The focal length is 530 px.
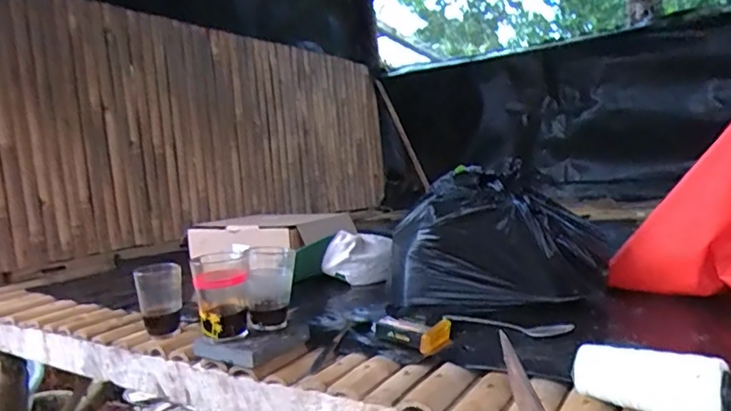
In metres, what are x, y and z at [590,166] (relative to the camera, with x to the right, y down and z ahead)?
(0.858, -0.147, 2.016)

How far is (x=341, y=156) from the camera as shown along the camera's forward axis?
2.249m

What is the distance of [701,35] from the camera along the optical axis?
68.97 inches

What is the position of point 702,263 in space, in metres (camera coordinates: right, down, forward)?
(0.435, 0.075, 0.682)

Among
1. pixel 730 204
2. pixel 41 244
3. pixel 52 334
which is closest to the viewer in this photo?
pixel 730 204

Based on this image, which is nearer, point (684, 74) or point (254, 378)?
point (254, 378)

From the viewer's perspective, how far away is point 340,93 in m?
2.191

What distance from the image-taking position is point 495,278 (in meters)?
0.732

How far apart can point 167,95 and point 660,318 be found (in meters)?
1.263

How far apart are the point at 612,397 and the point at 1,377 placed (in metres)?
1.147

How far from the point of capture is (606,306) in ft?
2.330

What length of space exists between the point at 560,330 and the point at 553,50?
1.631 m

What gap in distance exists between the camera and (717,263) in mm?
675

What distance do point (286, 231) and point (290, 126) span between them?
3.381 ft

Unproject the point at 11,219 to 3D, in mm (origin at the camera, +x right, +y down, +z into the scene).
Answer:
(-794, 31, 1186)

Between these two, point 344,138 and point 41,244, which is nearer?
point 41,244

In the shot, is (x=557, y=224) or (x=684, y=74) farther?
(x=684, y=74)

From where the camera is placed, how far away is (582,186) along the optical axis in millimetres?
2035

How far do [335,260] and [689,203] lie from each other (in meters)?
0.548

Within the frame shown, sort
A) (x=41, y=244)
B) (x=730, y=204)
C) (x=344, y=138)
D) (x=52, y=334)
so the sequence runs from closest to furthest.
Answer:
(x=730, y=204), (x=52, y=334), (x=41, y=244), (x=344, y=138)

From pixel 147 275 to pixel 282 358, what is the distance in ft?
0.795

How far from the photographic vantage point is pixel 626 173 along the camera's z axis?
1.951 meters

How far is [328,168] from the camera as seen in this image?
2169mm
